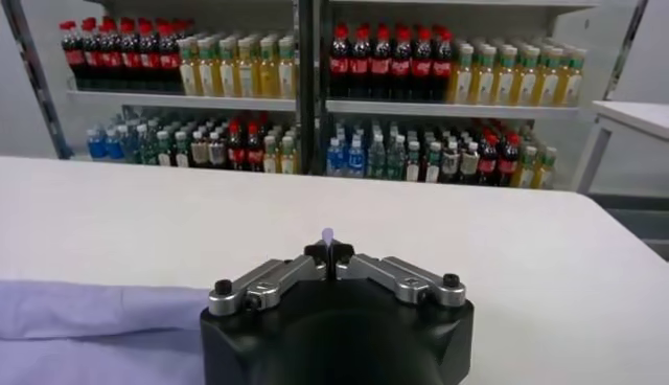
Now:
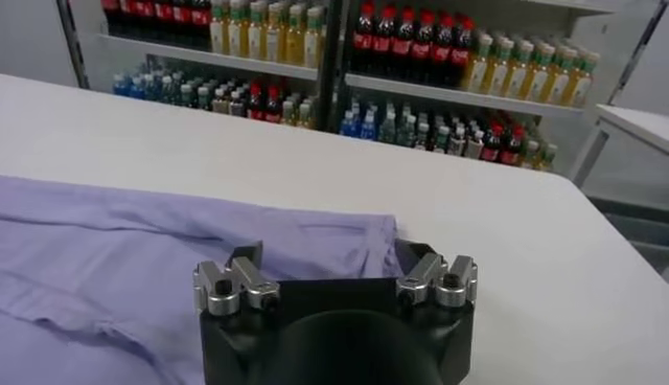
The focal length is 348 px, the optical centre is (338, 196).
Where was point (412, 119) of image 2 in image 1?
[401, 139]
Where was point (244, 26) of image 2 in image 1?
[215, 65]
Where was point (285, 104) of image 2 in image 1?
[267, 138]
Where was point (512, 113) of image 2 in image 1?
[504, 120]
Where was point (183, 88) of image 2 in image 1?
[160, 135]
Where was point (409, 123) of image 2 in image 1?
[398, 144]
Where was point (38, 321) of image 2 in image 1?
out of view
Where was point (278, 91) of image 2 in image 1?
[259, 126]
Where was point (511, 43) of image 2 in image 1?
[493, 49]
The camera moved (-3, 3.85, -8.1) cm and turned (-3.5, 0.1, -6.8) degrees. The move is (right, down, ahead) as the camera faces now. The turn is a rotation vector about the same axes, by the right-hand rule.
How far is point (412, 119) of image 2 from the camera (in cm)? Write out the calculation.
Same point in image 1: (401, 139)
Lens distortion: small
With the camera's turn undone = (401, 139) rotated by (3.5, -0.1, 6.8) degrees = (409, 125)
Disparity in y = 125 − 119 = 6 px, too small to triangulate
Depth by eye ≈ 136.6 cm
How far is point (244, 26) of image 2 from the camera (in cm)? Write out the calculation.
Same point in image 1: (215, 65)
Lens distortion: small
With the camera's turn undone = (215, 65) rotated by (3.5, -0.1, 6.8) degrees = (229, 26)
Disparity in x = 229 − 244 = -15 px
Pixels from centre = 229 − 338 = -109 px
Depth = (focal length × move right − pixels from centre × move ahead) / disparity = (348 × (-3) − (-109) × (-8.1)) / (-15) = (-1044 − 882.9) / (-15) = -1926.9 / (-15) = 128.5 cm
